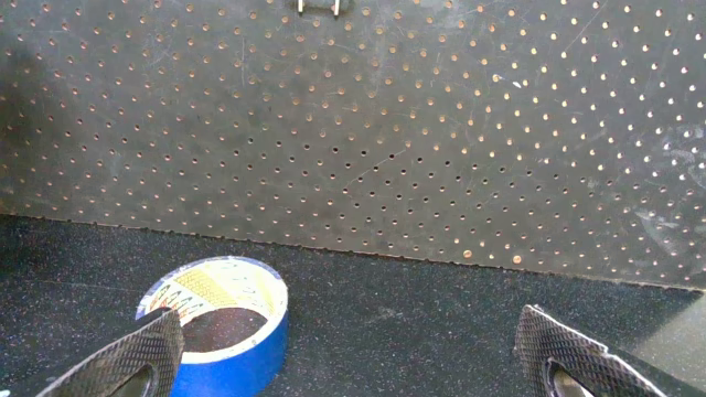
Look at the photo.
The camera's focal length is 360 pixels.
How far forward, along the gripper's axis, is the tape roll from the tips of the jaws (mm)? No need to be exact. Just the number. 133
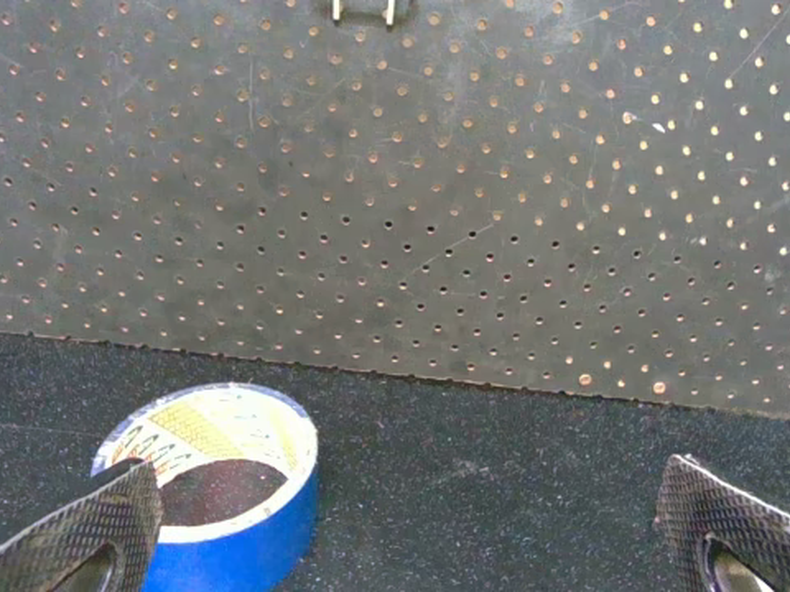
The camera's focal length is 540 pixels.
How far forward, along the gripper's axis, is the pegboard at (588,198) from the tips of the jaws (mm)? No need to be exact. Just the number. 248
